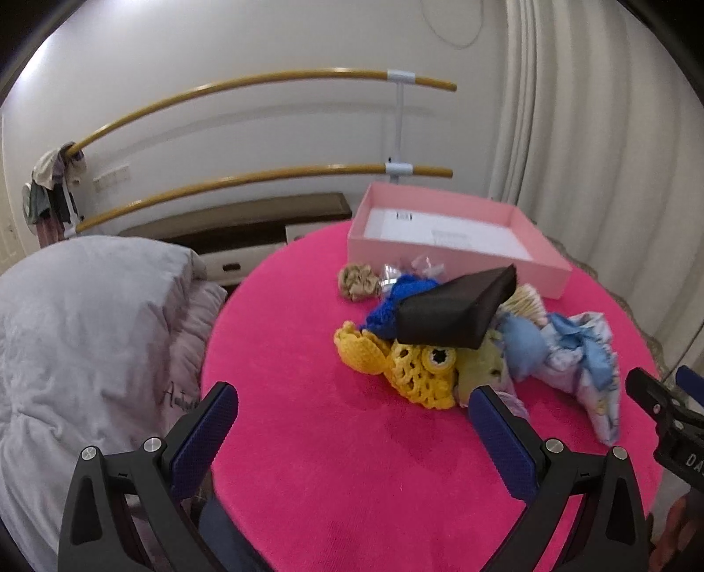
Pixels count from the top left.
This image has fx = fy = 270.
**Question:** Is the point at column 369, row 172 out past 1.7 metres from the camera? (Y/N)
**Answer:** N

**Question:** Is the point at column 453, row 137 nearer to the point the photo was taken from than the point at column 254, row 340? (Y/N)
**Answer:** N

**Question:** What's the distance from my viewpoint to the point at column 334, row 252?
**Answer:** Estimated at 0.42 metres.

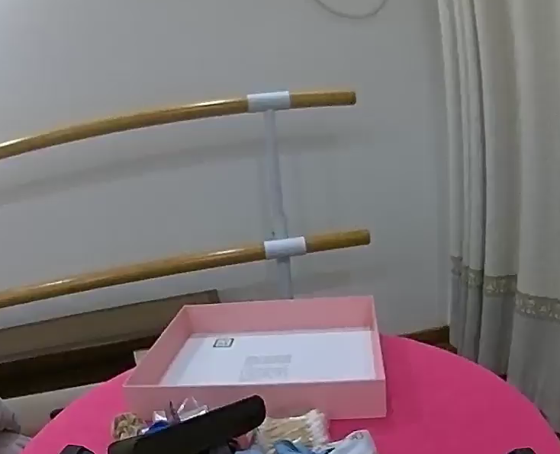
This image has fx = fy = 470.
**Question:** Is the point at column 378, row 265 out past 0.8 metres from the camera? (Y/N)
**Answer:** Y

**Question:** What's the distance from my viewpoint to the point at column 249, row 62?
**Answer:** Estimated at 1.67 metres.

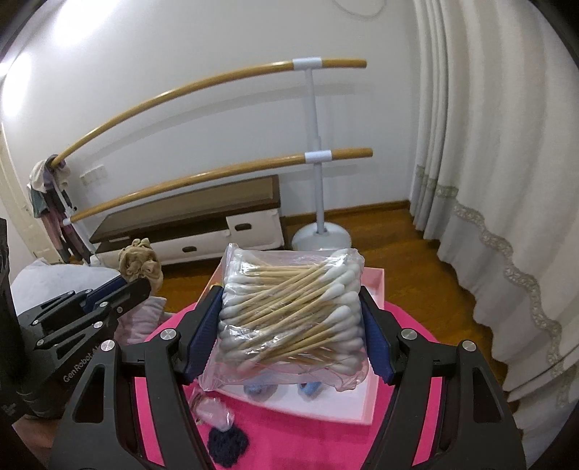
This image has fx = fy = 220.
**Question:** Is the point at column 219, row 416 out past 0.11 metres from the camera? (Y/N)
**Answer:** Y

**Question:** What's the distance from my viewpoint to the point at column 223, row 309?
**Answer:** Estimated at 0.10 metres.

